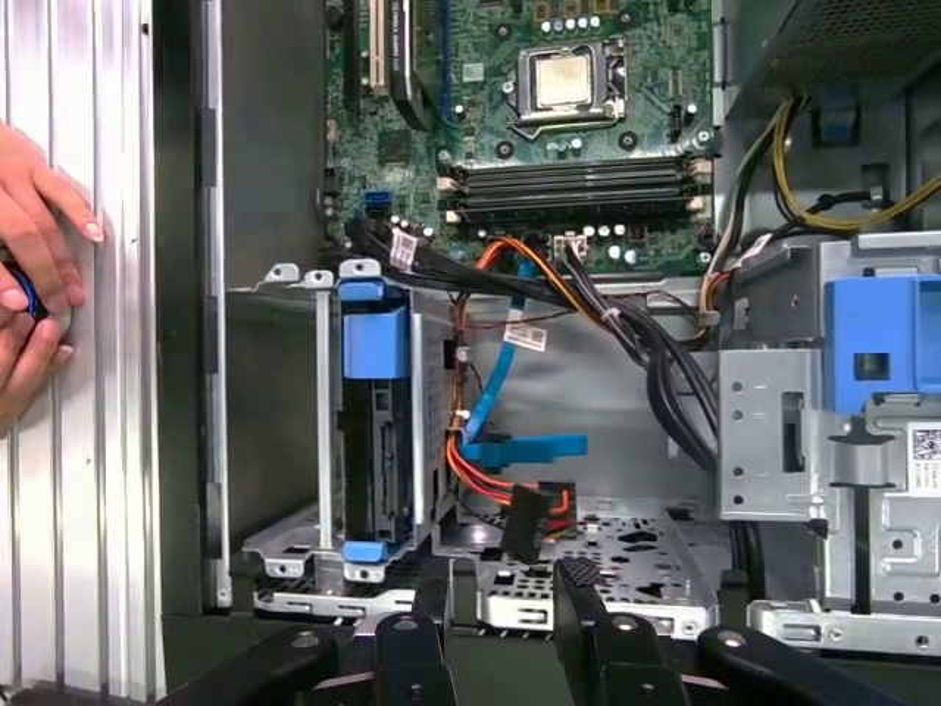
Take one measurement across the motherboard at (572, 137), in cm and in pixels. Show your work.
Physical size ~ 24.4 cm
Endpoints: (327, 137), (716, 137)
Size in pixels = 716 - 327 = 389 px
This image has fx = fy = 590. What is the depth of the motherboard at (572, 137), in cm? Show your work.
Depth = focal length * physical size / size in pixels = 590 * 24.4 / 389 = 37.0 cm
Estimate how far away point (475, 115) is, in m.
0.370
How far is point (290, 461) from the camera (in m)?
0.330
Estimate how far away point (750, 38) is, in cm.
30.2
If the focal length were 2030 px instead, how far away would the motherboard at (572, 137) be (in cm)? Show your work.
Depth = focal length * physical size / size in pixels = 2030 * 24.4 / 389 = 127.3 cm
